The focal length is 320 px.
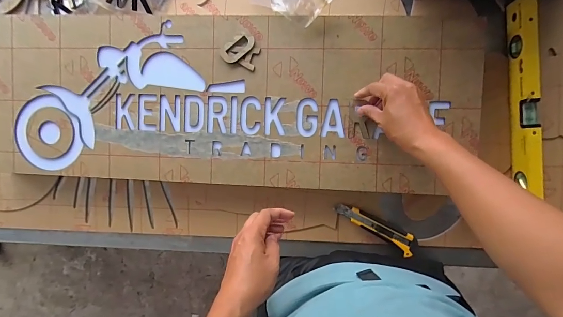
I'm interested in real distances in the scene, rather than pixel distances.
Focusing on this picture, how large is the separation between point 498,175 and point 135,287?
1579 mm

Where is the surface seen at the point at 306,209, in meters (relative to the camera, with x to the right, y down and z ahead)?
(0.048, 0.099, 0.621)

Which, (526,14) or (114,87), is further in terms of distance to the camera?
(114,87)

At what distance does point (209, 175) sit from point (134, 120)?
179mm

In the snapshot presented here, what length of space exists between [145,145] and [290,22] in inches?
13.70

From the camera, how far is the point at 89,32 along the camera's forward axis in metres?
0.622

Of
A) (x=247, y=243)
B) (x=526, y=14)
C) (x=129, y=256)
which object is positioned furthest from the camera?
(x=129, y=256)

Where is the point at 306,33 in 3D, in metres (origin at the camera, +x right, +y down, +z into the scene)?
(0.044, -0.219, 0.565)

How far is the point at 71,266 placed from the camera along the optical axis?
1559mm

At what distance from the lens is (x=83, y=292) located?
155.1cm

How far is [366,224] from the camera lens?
596mm

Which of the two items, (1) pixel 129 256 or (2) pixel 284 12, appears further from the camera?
(1) pixel 129 256

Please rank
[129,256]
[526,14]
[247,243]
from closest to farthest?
[247,243] → [526,14] → [129,256]

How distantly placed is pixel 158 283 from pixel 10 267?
29.97 inches

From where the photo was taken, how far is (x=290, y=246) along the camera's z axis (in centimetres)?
62.7

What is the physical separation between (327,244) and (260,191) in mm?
167

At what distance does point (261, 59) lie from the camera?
0.580m

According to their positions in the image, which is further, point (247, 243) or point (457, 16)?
point (457, 16)

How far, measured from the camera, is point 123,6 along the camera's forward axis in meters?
0.647

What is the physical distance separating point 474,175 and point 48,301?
1.869 m

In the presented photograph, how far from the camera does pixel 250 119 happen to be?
0.586 m

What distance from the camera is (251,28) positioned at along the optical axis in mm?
575

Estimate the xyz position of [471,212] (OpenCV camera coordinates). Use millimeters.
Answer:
(223, 63, 367)
